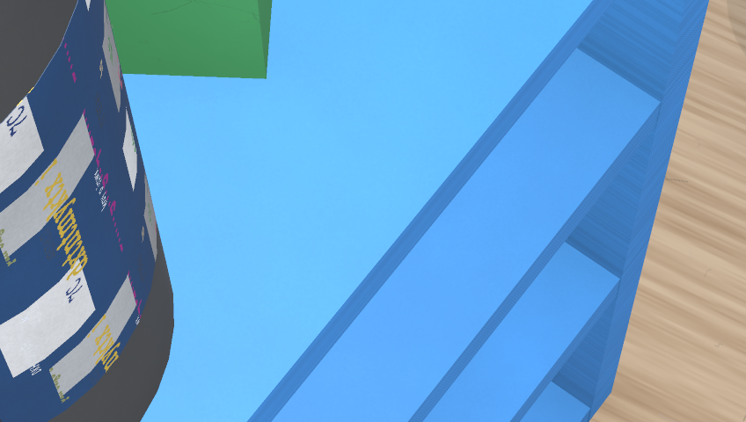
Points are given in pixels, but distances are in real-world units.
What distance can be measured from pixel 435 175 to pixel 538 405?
41.4cm

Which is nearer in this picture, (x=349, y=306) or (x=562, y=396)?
(x=349, y=306)

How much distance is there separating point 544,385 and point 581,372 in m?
0.102

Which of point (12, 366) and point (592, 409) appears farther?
point (592, 409)

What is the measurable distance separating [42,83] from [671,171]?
64.9 centimetres

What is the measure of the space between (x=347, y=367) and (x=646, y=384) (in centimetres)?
32.3

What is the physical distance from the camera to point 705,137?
0.979m

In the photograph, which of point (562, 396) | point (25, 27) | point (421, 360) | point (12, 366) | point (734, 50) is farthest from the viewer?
point (734, 50)

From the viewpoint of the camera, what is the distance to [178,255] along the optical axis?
1.651 feet

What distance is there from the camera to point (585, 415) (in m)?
0.912

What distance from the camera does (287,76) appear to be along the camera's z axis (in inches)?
20.52

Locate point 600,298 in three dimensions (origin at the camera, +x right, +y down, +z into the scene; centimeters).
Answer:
(7.8, 3.0, 78.7)

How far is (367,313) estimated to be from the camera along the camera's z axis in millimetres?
641

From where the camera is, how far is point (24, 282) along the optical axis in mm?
390

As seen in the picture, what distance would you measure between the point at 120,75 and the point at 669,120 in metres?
0.319

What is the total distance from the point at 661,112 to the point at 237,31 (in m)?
0.209

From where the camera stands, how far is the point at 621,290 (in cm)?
80.4

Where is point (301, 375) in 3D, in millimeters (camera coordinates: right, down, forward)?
(-16, 36, 503)

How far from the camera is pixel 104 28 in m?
0.378

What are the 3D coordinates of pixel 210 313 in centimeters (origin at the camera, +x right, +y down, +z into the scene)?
(-3.5, 2.2, 49.7)

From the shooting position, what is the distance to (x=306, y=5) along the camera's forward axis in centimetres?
52.9

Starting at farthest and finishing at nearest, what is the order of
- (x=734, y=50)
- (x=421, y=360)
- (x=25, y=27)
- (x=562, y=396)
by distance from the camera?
(x=734, y=50), (x=562, y=396), (x=421, y=360), (x=25, y=27)
